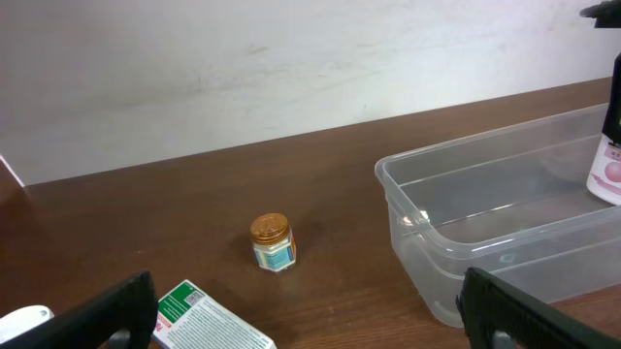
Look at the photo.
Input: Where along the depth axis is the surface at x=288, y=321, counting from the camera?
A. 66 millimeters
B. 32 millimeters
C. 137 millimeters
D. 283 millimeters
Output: D
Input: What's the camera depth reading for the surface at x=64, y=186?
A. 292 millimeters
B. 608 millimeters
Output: B
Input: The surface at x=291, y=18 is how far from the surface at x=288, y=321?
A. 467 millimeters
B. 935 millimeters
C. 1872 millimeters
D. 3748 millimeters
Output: A
